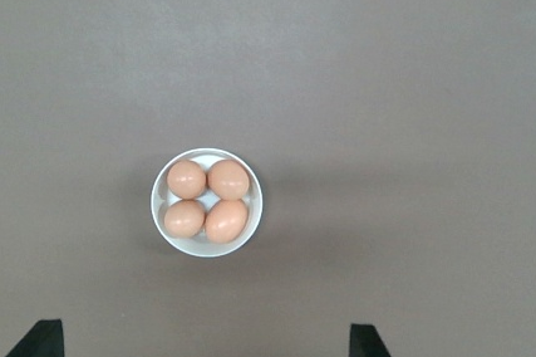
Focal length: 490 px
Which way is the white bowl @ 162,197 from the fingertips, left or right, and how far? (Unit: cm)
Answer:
7.5 cm to the left
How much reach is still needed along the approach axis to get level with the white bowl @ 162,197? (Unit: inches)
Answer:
14.9 in
